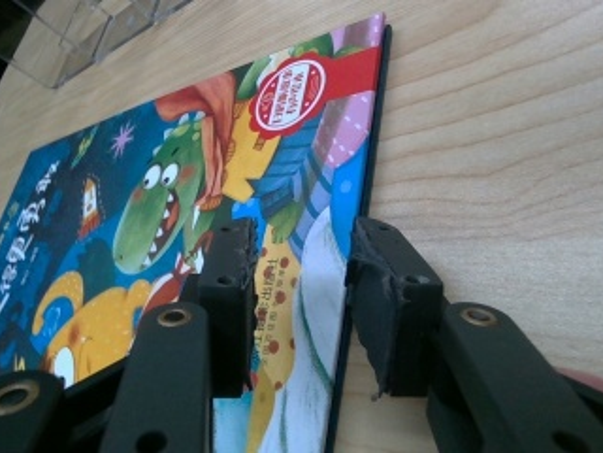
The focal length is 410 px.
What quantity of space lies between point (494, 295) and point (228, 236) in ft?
0.202

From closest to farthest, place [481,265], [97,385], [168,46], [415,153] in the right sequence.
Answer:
1. [97,385]
2. [481,265]
3. [415,153]
4. [168,46]

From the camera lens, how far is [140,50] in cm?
27.5

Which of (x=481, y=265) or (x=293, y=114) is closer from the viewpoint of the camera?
(x=481, y=265)

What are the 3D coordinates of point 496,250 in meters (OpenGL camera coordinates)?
(0.046, -0.006, -0.100)

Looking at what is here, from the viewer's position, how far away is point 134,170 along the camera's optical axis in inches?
7.63

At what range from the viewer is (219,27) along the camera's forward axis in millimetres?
221

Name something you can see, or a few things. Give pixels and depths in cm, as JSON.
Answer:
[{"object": "cover", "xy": [153, 206], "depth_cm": 17.4}]

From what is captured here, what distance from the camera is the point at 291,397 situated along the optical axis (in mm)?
110

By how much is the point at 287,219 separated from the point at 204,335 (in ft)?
0.234

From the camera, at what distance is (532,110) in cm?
10.8

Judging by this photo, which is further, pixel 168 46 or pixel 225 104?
pixel 168 46

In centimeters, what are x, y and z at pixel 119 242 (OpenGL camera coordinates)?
(-8.2, -0.7, -17.8)

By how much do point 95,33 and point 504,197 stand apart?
0.358 m

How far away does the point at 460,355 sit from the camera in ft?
0.206

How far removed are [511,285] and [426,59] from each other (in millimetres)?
77

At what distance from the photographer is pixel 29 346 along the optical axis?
186 mm

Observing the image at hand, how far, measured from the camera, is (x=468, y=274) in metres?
0.101
